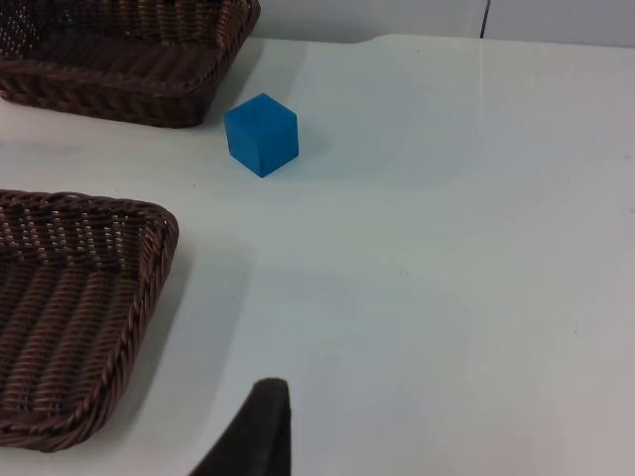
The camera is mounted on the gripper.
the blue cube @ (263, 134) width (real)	7.5 cm
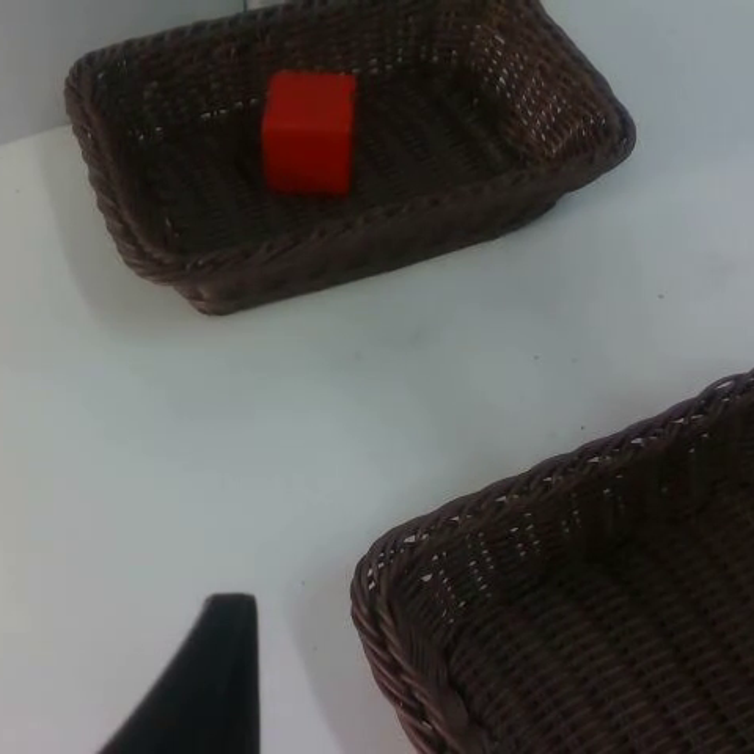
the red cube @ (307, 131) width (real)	5.0 cm
